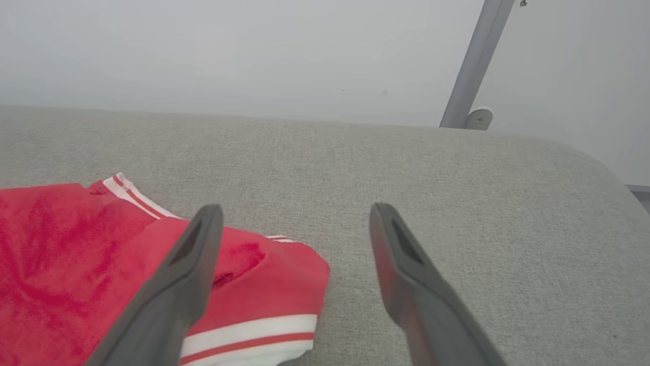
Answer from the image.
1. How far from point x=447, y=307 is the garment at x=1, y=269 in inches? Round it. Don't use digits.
Ten inches
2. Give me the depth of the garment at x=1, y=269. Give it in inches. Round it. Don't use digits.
Eight inches
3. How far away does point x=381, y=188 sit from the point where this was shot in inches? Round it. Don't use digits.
Fourteen inches
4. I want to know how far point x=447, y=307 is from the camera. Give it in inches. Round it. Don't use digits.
Three inches
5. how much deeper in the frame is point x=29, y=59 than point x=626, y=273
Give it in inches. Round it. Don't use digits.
Seven inches
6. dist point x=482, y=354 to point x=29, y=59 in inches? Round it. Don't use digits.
Twenty-seven inches
